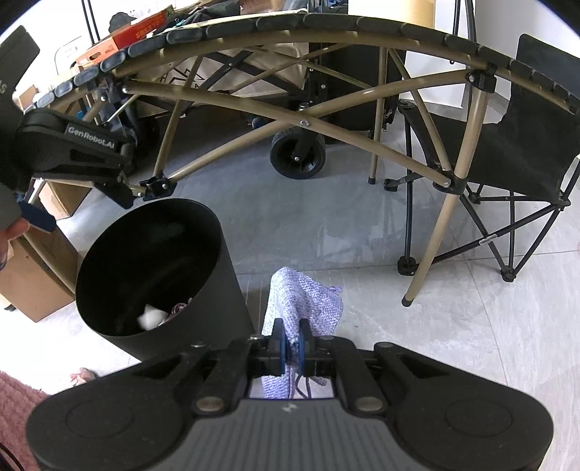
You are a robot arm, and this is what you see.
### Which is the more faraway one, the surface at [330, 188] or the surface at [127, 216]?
The surface at [330, 188]

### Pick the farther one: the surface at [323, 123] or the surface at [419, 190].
The surface at [419, 190]

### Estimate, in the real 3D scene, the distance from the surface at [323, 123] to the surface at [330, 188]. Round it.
0.55 m

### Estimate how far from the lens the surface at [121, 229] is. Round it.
0.35 m

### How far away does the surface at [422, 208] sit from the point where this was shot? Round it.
0.72 m

